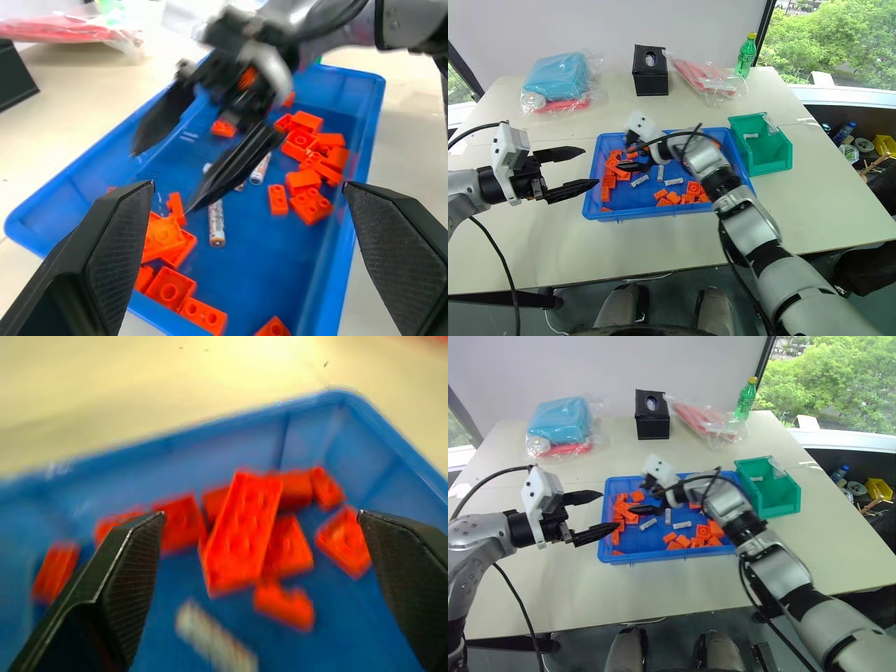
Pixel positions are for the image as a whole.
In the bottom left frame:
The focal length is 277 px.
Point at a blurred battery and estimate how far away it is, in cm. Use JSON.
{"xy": [210, 638], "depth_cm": 14.9}
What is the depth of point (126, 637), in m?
0.065
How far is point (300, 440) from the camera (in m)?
0.187
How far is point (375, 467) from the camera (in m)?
0.160
